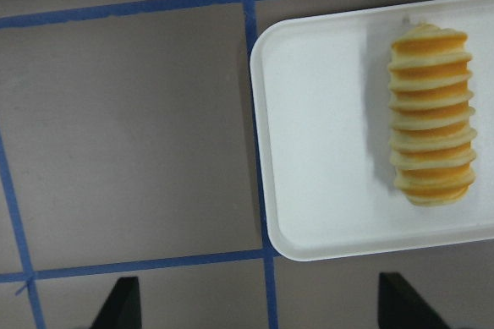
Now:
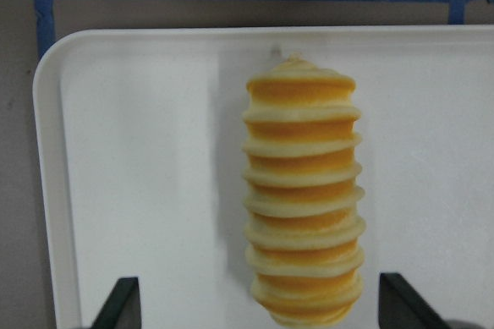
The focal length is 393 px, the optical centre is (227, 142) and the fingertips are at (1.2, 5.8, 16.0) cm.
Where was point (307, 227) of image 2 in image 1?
[439, 135]
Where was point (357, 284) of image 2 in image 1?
[472, 172]
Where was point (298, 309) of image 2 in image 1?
[433, 190]
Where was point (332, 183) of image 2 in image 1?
[456, 103]
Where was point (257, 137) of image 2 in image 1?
[402, 79]
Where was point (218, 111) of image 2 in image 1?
[366, 65]
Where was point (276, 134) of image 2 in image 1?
[418, 75]
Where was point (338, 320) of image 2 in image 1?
[460, 197]
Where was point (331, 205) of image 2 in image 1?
[455, 119]
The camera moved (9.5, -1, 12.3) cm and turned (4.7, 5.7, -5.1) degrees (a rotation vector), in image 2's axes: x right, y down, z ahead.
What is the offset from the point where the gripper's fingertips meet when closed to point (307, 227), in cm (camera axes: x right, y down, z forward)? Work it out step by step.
In image 1: (439, 135)
Lens distortion: small
Without the rotation = (439, 135) rotated by (-4.7, -5.7, 5.1) degrees = (390, 183)
Disparity in x = 390 − 307 = 83 px
Pixels from centre = 390 − 227 = 163 px
Depth = (focal length × move right − pixels from centre × move ahead) ÷ disparity = (393 × 9.5 − 163 × 12.3) ÷ 83 = (3733.5 − 2004.9) ÷ 83 = 1728.6 ÷ 83 = 20.8 cm
Right of the camera = (x − centre x) × depth ÷ focal length = (307 − 227) × 20.8 ÷ 393 = 4.2 cm
Down from the camera = (y − centre y) × depth ÷ focal length = (227 − 142) × 20.8 ÷ 393 = 4.5 cm
Offset = (right, down, depth) − fingertips = (4.2, 4.5, 20.8) − (1.2, 5.8, 16.0) = (3.0, -1.3, 4.8) cm
Between the fingers? no
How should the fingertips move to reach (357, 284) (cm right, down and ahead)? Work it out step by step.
In image 1: (472, 172)
Lens distortion: small
Without the rotation = (472, 172) rotated by (-4.7, -5.7, 5.1) degrees = (418, 221)
Disparity in y = 221 − 284 = -63 px
Pixels from centre = 221 − 142 = 79 px
Depth = (focal length × move down − pixels from centre × move ahead) ÷ disparity = (393 × (-1) − 79 × 12.3) ÷ (-63) = (-393 − 971.7) ÷ (-63) = -1364.7 ÷ (-63) = 21.7 cm
Right of the camera = (x − centre x) × depth ÷ focal length = (357 − 227) × 21.7 ÷ 393 = 7.2 cm
Down from the camera = (y − centre y) × depth ÷ focal length = (284 − 142) × 21.7 ÷ 393 = 7.8 cm
Offset = (right, down, depth) − fingertips = (7.2, 7.8, 21.7) − (1.2, 5.8, 16.0) = (6.0, 2.0, 5.7) cm
Between the fingers? no
